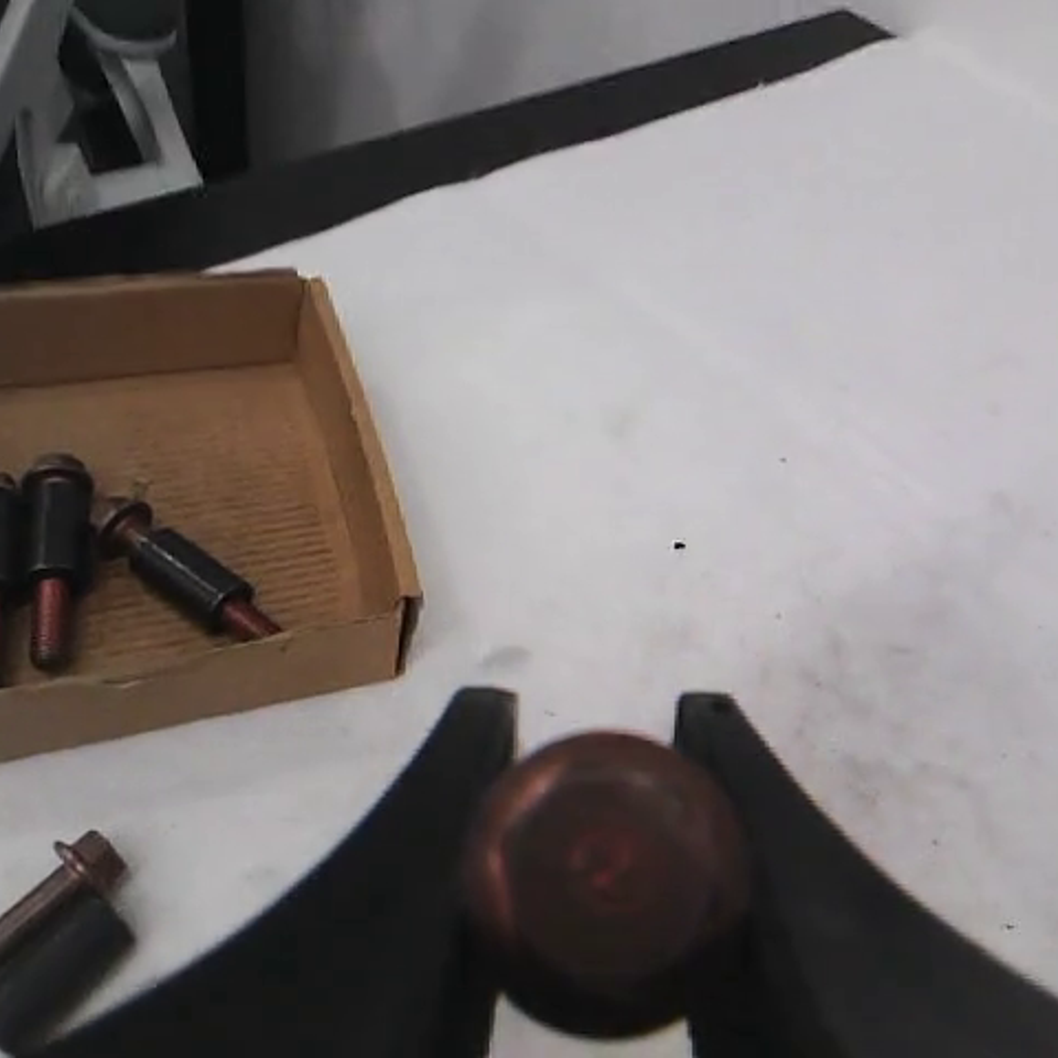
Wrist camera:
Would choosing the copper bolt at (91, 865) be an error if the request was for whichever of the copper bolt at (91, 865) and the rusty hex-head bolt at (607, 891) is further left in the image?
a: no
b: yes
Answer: a
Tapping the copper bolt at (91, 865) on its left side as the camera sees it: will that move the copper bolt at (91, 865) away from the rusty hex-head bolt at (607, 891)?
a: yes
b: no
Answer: b
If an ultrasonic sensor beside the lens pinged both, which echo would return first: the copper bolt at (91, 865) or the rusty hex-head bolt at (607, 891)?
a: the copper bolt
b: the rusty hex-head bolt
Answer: b
